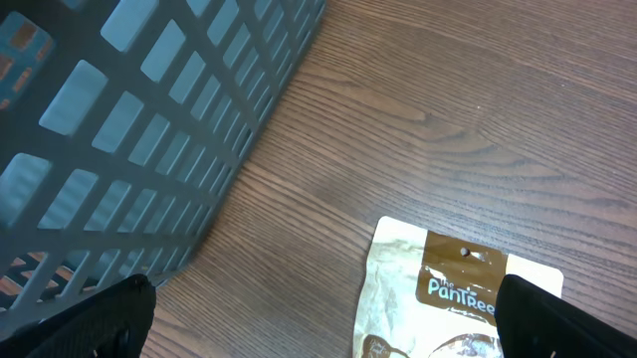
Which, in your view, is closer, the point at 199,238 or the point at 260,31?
the point at 260,31

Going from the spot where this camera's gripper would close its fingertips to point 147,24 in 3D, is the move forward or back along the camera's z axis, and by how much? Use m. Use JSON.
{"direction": "forward", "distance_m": 0.032}

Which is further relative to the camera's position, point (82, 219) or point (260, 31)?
point (260, 31)

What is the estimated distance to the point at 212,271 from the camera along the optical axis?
303 mm

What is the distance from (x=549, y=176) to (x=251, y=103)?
26.9 cm

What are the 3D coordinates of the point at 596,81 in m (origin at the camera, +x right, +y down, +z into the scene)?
(0.262, -0.094, 0.303)

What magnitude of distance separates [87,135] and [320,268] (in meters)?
0.215

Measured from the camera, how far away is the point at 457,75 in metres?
0.319

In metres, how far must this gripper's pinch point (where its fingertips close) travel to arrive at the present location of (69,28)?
0.114

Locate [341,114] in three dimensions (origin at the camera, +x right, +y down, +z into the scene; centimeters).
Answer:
(2.2, -6.5, 32.3)

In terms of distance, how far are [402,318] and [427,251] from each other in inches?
2.34

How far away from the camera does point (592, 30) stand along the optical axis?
0.314 m

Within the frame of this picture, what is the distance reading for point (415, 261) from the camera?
27.0 cm

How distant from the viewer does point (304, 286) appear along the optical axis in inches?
11.47

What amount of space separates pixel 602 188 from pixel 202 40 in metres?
0.339

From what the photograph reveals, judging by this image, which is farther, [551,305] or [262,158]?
[262,158]

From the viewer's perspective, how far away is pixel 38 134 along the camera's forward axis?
0.108 metres

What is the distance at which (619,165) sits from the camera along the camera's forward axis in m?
0.284

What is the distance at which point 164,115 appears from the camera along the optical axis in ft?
0.527

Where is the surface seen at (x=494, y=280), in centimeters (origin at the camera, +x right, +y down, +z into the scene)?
(14.2, 8.3, 26.3)

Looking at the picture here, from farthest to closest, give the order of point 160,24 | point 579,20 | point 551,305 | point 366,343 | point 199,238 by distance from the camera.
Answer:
1. point 579,20
2. point 199,238
3. point 366,343
4. point 160,24
5. point 551,305

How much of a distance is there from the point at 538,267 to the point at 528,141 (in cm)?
11.3

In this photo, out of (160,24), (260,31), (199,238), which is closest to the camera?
(160,24)

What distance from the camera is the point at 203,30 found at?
0.157 meters

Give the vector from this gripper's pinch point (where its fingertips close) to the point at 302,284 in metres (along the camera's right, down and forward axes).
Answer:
(-0.015, 0.061, 0.196)

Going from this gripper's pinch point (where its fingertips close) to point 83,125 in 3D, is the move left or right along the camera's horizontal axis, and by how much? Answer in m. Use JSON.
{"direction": "left", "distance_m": 0.090}

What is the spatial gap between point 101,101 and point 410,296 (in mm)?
240
